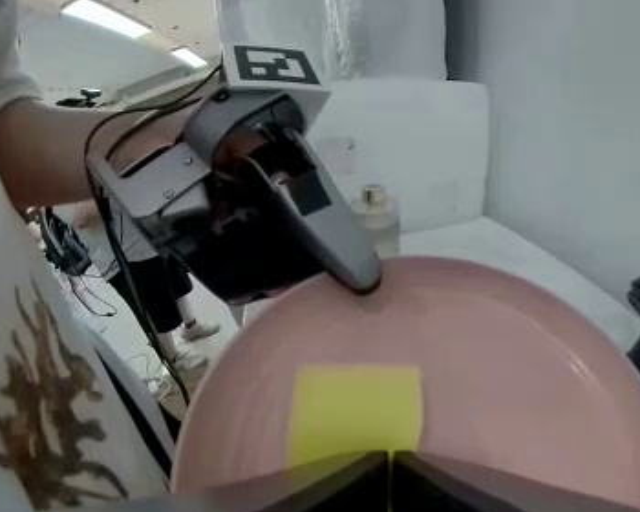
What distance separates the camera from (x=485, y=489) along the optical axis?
0.050 metres

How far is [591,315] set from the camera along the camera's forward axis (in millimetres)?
199

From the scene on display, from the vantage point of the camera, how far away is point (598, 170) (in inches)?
9.06

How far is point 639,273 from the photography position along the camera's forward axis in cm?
18.3

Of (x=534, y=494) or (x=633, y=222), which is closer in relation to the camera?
(x=534, y=494)

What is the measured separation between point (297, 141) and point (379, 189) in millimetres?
206

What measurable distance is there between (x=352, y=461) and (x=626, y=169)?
38.7 cm

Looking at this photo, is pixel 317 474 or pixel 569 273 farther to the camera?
pixel 569 273

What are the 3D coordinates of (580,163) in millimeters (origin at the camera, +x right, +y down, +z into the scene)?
(316, -139, 256)

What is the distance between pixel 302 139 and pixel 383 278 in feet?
0.324

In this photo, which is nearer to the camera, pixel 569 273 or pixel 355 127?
pixel 569 273

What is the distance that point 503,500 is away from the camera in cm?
4.2

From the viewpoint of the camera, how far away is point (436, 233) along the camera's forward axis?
1.418 feet

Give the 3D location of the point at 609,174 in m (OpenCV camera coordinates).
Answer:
(0.322, -0.119, 0.215)

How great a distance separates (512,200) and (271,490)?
1.631 feet

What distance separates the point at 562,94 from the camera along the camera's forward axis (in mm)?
264

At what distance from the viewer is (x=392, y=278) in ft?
0.577
